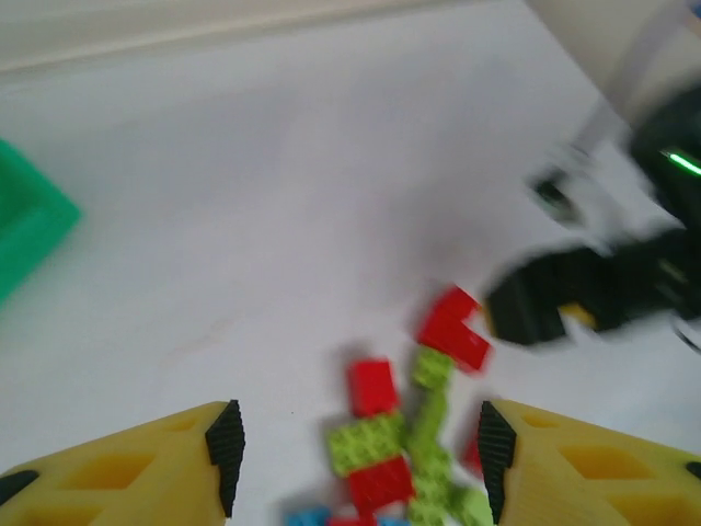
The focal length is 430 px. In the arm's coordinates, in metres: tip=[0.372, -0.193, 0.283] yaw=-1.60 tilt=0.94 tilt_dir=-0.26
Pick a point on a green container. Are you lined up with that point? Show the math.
Green container: at (37, 214)
Going straight down, the gripper lands at: (254, 457)
Gap right in the picture ~ -0.172 m
Gap up in the picture ~ 0.156 m
Picture right, in the arm's axes = (cos(yaw), sin(yaw)) = (cos(-1.60), sin(-1.60)) = (-0.029, -1.000)
Picture up, in the arm's axes = (-sin(yaw), cos(yaw)) = (1.000, -0.029)
Move = gap right * picture right + gap up * picture up = -0.172 * (-0.029, -1.000) + 0.156 * (1.000, -0.029) = (0.161, 0.167) m
Goal = tip + move = (0.372, -0.193) + (0.161, 0.167) = (0.533, -0.026) m
Length of the move = sqrt(0.161**2 + 0.167**2) = 0.232 m
Lined up (within 0.02 m)? 0.232 >= 0.02, so no
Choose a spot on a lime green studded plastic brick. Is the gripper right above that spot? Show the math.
Lime green studded plastic brick: at (362, 444)
Going straight down, the gripper lands at: (254, 457)
Gap right in the picture ~ 0.079 m
Gap up in the picture ~ 0.009 m
Picture right, in the arm's axes = (cos(yaw), sin(yaw)) = (cos(-1.60), sin(-1.60)) = (-0.029, -1.000)
Picture up, in the arm's axes = (-sin(yaw), cos(yaw)) = (1.000, -0.029)
Move = gap right * picture right + gap up * picture up = 0.079 * (-0.029, -1.000) + 0.009 * (1.000, -0.029) = (0.007, -0.079) m
Goal = tip + move = (0.372, -0.193) + (0.007, -0.079) = (0.379, -0.272) m
Length of the move = sqrt(0.007**2 + (-0.079)**2) = 0.079 m
Lined up (within 0.02 m)? 0.079 >= 0.02, so no
